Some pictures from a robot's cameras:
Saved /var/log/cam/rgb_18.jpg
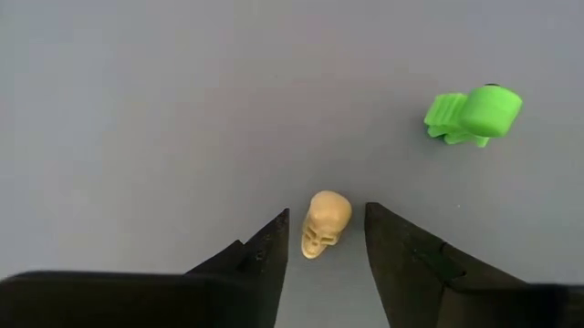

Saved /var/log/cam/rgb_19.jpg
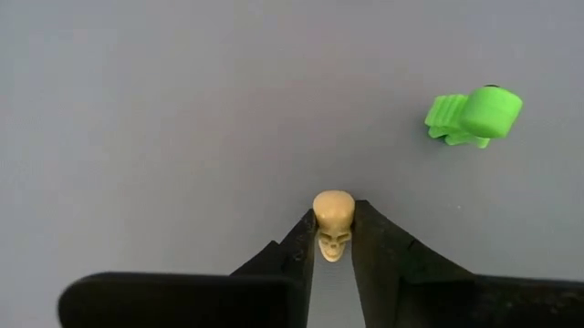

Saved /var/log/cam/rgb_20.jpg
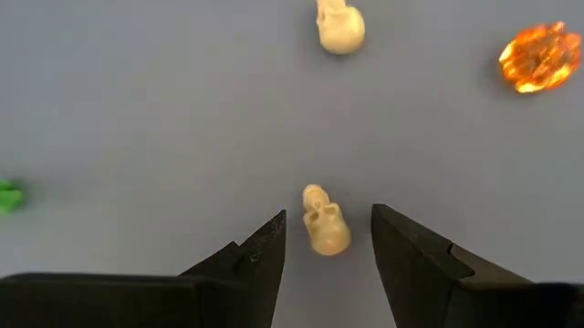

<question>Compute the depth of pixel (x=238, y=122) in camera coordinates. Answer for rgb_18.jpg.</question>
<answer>108 millimetres</answer>
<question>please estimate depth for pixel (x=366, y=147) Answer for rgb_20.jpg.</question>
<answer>108 millimetres</answer>
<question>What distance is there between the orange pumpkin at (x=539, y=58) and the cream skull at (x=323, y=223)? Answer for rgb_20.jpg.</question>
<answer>92 millimetres</answer>
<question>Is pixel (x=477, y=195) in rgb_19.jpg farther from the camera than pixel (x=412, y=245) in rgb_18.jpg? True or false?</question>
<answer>true</answer>
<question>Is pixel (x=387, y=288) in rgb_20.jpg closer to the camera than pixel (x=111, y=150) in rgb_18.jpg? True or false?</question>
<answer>true</answer>
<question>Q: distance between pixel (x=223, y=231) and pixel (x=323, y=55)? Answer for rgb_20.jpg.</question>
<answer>75 millimetres</answer>
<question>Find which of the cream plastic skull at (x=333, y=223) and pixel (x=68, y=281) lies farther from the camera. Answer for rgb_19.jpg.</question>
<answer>pixel (x=68, y=281)</answer>
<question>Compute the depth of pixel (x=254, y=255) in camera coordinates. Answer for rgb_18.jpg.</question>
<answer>66 millimetres</answer>
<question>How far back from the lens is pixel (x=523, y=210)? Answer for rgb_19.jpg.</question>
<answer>96 millimetres</answer>
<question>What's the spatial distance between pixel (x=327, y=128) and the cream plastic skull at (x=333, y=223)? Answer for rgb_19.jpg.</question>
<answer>33 millimetres</answer>
